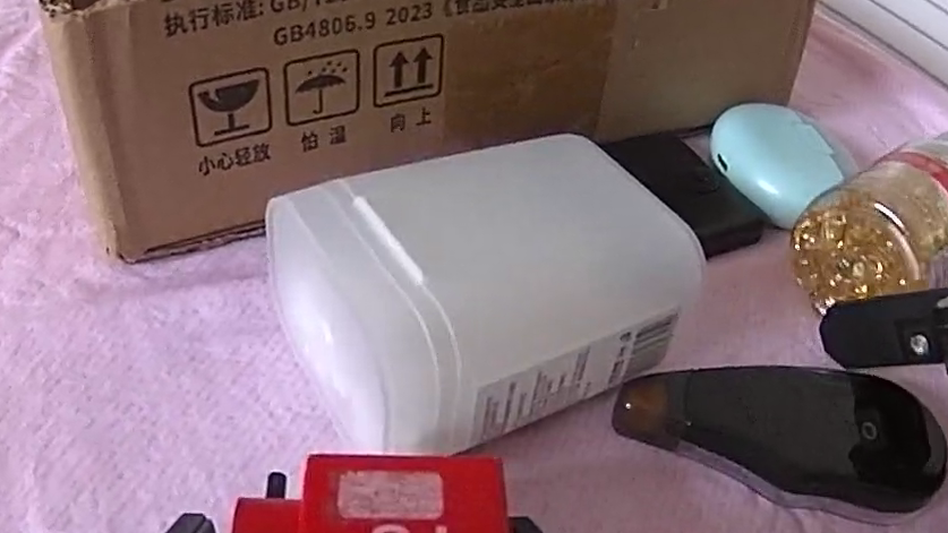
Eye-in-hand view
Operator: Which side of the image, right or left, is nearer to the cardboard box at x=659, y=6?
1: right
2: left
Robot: 1
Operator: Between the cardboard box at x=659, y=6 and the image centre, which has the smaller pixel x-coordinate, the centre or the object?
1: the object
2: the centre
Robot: 2
